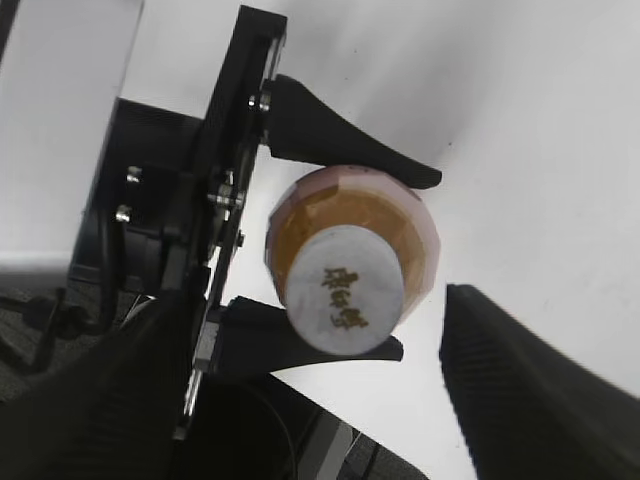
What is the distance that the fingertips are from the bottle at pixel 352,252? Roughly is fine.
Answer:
2 cm
